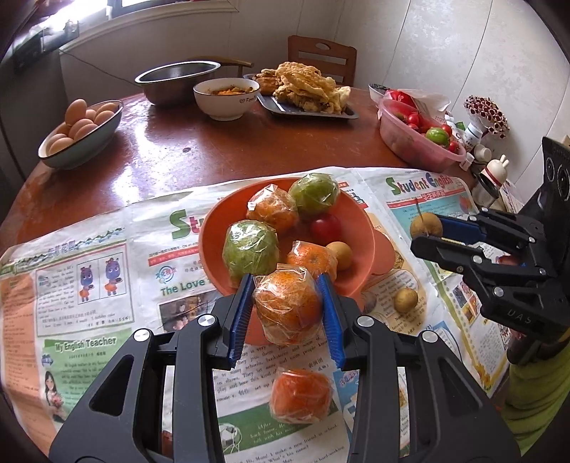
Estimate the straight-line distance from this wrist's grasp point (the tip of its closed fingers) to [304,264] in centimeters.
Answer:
2.8

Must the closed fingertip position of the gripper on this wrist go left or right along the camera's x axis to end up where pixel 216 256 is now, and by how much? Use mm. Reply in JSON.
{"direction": "left", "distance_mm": 53}

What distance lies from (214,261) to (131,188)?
0.162 m

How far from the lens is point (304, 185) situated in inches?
7.48

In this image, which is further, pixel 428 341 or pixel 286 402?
pixel 286 402

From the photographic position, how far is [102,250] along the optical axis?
158 millimetres

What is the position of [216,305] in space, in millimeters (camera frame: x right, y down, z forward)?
(-30, 34, 91)

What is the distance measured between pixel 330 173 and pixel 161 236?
8.33 inches

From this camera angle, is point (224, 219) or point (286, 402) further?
point (224, 219)

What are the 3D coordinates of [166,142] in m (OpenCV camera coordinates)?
(-0.180, -0.131, 0.279)

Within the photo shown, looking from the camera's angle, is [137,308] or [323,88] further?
[323,88]

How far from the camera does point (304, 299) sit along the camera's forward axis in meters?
0.095

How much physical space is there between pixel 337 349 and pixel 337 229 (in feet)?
0.441

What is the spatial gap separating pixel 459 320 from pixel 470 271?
0.142 m

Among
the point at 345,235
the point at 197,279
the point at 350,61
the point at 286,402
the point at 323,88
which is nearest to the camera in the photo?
the point at 286,402

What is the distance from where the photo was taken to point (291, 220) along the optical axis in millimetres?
188

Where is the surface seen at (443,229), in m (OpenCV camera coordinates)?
(0.124, 0.001, 0.140)

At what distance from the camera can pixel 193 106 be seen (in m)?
0.363

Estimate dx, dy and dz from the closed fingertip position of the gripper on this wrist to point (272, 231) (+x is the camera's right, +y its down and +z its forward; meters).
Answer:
(-0.009, -0.033, 0.034)

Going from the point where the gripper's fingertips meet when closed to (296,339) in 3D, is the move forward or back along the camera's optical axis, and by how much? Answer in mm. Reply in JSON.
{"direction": "back", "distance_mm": 35}

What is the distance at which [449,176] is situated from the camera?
13.16 inches

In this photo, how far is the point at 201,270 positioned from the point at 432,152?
380 millimetres

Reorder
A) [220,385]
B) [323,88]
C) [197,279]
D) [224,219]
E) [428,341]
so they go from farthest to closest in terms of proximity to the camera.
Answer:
[323,88] → [224,219] → [197,279] → [220,385] → [428,341]

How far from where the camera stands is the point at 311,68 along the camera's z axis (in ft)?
1.225

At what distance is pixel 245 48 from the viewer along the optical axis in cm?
85.1

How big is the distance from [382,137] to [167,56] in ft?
3.422

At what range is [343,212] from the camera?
0.221m
